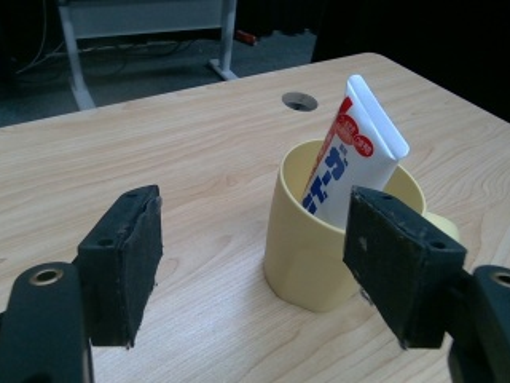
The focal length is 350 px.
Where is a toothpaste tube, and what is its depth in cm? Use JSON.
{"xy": [364, 150], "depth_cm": 15.3}
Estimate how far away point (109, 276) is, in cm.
6.9
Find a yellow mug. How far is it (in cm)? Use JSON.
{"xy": [309, 278], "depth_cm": 22.3}
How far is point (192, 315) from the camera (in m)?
0.245
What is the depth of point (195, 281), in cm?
26.4
